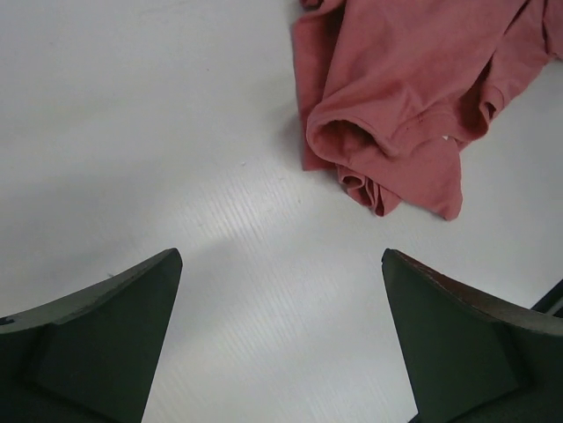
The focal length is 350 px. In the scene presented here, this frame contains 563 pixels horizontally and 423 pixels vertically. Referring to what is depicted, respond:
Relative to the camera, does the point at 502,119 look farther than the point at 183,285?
Yes

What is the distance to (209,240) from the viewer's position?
28.0 cm

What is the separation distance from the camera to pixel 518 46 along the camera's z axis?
39.7 centimetres

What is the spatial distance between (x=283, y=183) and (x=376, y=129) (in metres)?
0.090

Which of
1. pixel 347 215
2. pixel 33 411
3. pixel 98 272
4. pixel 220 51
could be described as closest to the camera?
pixel 33 411

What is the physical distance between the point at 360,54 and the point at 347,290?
0.701 feet

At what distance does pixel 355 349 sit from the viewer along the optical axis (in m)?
0.326

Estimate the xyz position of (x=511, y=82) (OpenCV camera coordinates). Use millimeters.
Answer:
(256, -151, 384)

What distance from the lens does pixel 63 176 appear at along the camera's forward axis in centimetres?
24.4

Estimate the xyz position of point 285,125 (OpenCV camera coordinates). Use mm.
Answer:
(1, -81, 307)

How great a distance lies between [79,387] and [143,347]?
35mm

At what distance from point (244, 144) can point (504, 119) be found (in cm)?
32.4

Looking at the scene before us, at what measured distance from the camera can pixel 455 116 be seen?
361mm

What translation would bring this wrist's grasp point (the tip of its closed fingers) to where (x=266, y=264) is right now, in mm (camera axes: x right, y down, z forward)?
(-13, 24, 147)

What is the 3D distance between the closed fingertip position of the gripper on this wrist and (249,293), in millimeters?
151

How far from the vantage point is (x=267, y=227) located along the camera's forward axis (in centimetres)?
29.8

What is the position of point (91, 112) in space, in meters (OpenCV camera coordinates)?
(-0.142, -0.077, 0.252)

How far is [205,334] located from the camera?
0.907 feet

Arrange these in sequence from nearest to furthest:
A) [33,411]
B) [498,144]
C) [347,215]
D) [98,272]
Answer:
[33,411], [98,272], [347,215], [498,144]

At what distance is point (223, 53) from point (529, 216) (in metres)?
0.398

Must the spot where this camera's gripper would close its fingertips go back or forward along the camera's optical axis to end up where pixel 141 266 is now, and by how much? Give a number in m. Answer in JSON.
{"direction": "back", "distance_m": 0.030}

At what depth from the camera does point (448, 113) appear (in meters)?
0.356

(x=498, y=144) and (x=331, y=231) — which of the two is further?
(x=498, y=144)

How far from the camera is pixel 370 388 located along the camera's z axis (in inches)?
13.01

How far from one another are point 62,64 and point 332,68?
21.1cm

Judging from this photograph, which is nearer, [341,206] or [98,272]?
[98,272]

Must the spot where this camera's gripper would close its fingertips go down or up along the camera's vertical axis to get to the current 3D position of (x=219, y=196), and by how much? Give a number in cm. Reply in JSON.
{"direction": "up", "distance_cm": 3.4}
